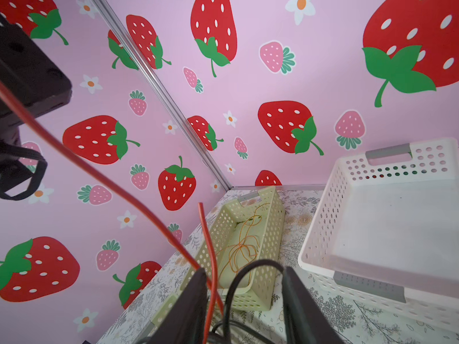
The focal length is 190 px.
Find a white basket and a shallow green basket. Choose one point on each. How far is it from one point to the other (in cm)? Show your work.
White basket: at (393, 250), depth: about 33.4 cm
Shallow green basket: at (254, 291), depth: about 34.6 cm
Difference across the image: about 24.9 cm
Depth difference = 34.6 - 33.4 = 1.2 cm
Distance = sqrt(difference across the image^2 + depth difference^2) = sqrt(24.9^2 + 1.2^2) = 24.9 cm
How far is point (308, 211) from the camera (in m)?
0.53
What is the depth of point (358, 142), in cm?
46.1
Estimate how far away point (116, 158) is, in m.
0.73
